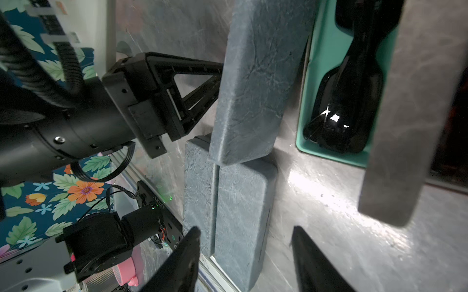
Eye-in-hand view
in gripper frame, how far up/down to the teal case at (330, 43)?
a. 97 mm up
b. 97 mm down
a
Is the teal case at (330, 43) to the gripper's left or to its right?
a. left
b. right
b
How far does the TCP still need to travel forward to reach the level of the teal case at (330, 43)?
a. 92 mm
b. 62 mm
a
